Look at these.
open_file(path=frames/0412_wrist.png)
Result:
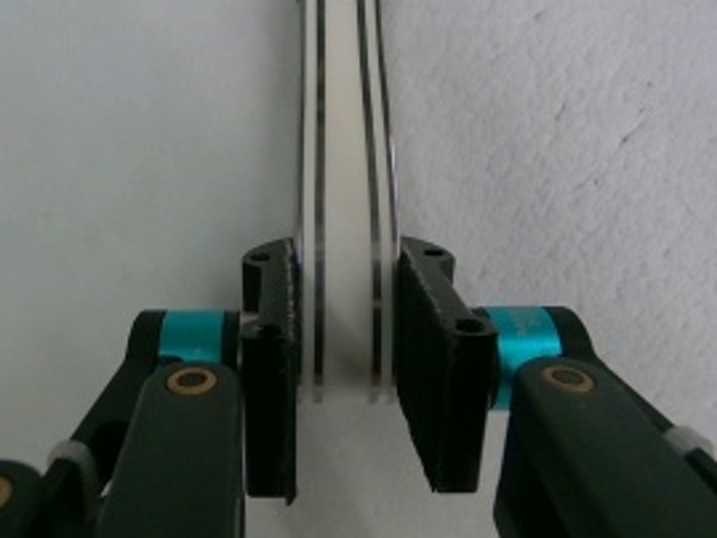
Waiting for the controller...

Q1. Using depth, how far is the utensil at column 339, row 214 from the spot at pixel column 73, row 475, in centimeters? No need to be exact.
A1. 5

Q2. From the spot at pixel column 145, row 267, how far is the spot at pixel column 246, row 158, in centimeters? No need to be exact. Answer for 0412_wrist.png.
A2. 3

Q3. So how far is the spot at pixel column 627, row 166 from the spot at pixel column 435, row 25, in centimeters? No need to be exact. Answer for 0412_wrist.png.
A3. 5

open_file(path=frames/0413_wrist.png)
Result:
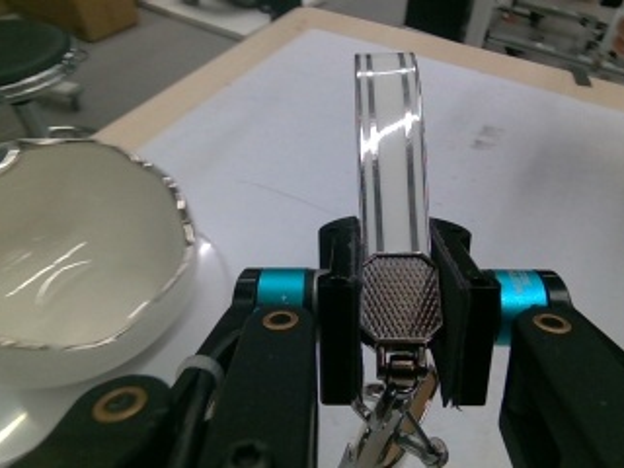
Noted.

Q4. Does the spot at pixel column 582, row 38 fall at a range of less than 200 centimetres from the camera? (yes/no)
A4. No.

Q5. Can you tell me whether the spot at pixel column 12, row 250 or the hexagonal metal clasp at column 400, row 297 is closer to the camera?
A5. hexagonal metal clasp at column 400, row 297

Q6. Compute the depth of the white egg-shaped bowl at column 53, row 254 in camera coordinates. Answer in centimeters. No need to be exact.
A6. 27

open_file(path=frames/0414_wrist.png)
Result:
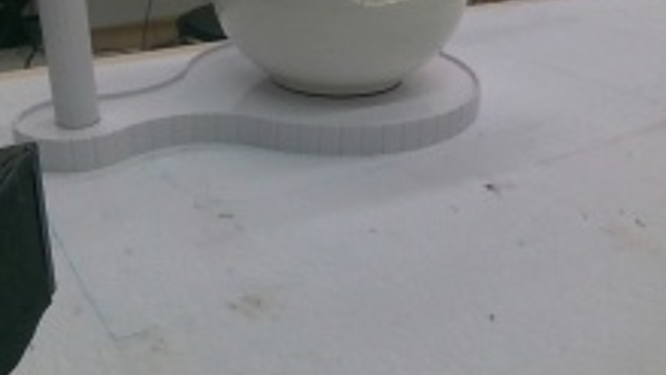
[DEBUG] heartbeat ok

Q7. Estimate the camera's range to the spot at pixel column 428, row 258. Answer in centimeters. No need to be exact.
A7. 24

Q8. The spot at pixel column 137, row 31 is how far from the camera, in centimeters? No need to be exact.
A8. 210

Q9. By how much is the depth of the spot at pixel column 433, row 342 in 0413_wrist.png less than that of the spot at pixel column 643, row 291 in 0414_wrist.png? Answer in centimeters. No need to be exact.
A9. 14

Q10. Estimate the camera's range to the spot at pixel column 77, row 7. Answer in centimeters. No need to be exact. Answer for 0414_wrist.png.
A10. 27

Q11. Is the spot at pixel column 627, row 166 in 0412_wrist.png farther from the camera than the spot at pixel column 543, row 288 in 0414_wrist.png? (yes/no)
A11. No.

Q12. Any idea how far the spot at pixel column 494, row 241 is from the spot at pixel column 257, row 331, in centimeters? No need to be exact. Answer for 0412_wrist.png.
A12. 6

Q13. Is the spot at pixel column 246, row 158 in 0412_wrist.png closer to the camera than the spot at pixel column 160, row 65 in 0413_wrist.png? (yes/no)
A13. Yes.

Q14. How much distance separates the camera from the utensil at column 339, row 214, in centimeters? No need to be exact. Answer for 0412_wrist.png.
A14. 9

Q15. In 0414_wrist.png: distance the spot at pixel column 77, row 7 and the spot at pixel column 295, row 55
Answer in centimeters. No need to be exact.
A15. 10

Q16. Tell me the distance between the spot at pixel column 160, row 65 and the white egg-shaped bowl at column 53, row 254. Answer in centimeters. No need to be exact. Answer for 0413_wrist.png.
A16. 198

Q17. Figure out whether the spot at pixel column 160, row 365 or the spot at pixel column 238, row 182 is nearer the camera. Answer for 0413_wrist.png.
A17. spot at pixel column 160, row 365

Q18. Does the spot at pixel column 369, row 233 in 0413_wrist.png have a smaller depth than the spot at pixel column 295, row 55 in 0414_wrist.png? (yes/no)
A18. Yes.

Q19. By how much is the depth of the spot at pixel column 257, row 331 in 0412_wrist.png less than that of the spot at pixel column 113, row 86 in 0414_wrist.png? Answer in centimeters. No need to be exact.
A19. 28

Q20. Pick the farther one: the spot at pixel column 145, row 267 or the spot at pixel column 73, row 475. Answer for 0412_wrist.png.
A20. spot at pixel column 145, row 267

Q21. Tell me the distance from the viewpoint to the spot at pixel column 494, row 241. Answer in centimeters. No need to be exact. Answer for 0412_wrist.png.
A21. 12

